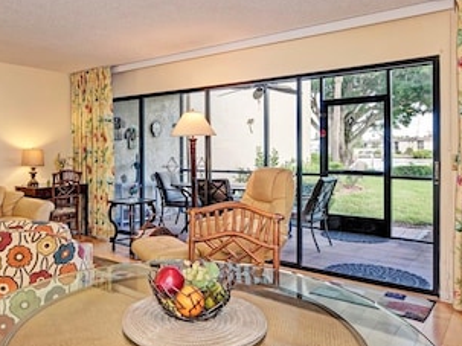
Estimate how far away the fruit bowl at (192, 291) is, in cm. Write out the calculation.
Opposite edges: (149, 281), (235, 281)
Actual size ≈ 25.6 cm
Size in the image = 235 - 149 = 86 px
Focal length ≈ 420 px
Distance = focal length * actual size / size in the image = 420 * 25.6 / 86 = 125.0 cm
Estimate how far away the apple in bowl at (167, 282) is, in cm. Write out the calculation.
Opposite edges: (170, 264), (170, 297)
Actual size ≈ 9.7 cm
Size in the image = 297 - 264 = 33 px
Distance = focal length * actual size / size in the image = 420 * 9.7 / 33 = 123.5 cm
